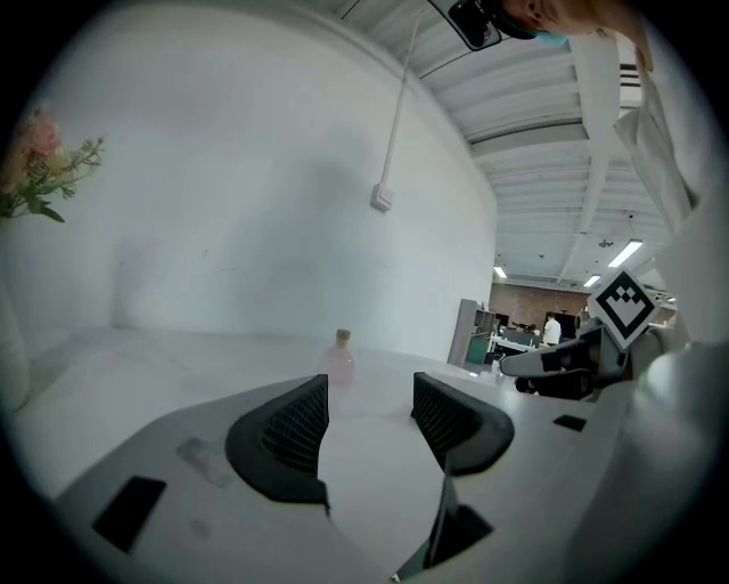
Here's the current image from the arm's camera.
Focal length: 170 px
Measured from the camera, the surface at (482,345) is 148 centimeters away.
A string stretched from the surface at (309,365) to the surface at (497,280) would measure 564 centimeters.
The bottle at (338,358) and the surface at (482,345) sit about 169 centimeters from each other.
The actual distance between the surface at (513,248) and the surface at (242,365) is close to 444 centimeters.
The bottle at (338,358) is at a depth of 34 centimeters.
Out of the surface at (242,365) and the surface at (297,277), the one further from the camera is the surface at (297,277).
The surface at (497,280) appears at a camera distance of 437 centimeters.
